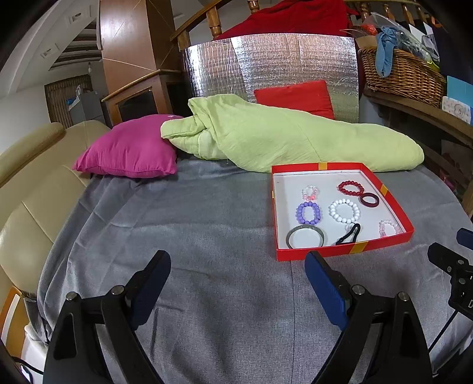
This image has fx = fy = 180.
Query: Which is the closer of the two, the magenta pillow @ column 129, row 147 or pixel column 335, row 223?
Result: pixel column 335, row 223
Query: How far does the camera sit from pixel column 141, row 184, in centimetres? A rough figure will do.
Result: about 58 centimetres
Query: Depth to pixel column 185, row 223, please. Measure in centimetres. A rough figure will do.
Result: about 37 centimetres
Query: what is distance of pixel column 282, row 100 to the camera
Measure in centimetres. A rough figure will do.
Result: about 83 centimetres
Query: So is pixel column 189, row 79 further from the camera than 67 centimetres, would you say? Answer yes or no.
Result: yes
